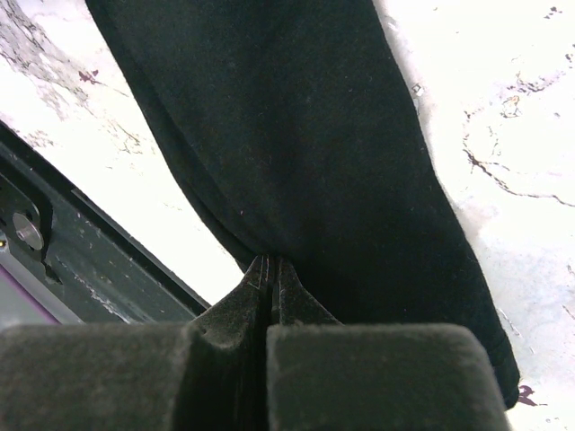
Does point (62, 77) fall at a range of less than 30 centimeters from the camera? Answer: yes
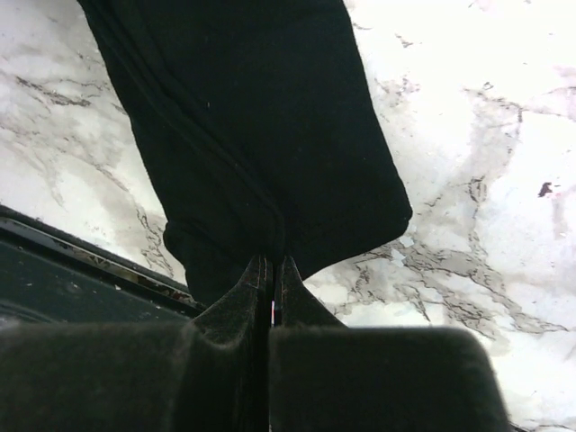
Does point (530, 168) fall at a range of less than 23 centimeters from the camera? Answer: yes
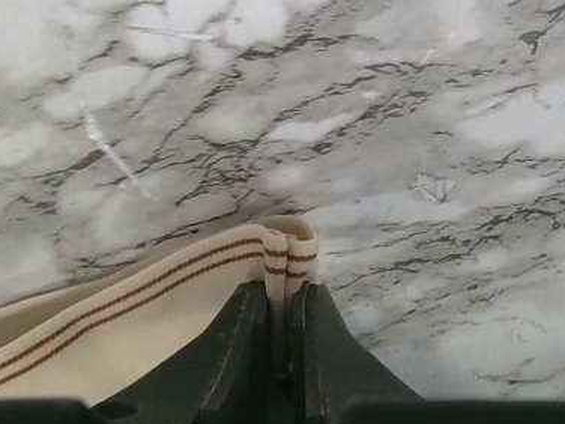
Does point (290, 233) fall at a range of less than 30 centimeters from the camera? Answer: yes
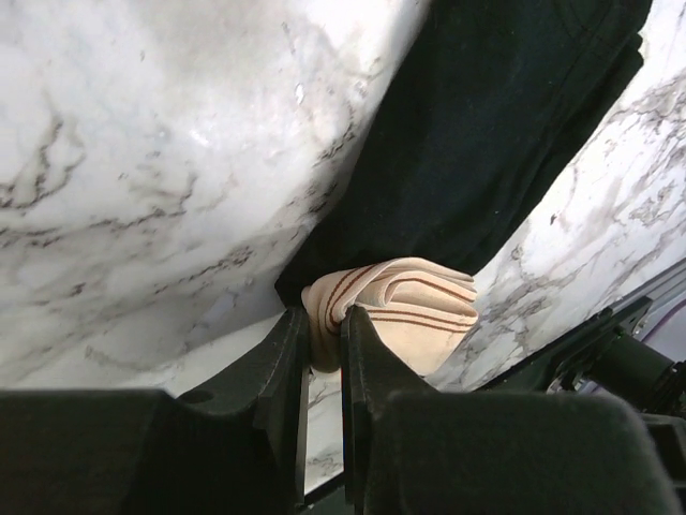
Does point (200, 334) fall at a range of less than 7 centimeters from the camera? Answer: no
